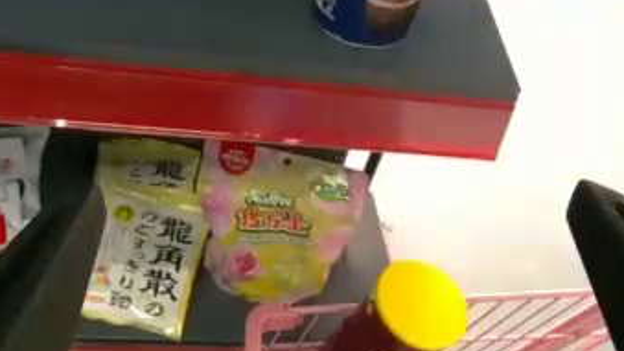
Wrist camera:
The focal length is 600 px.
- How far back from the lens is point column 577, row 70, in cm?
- It's roughly 213.7 centimetres from the lens.
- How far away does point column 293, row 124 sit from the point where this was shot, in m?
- It's roughly 0.383 metres from the lens.
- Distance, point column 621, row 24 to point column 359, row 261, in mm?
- ~1954 millimetres
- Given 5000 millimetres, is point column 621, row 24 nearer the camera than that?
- yes
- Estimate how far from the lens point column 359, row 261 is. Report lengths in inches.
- It's about 30.8 inches away.
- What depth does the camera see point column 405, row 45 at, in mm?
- About 402 millimetres.
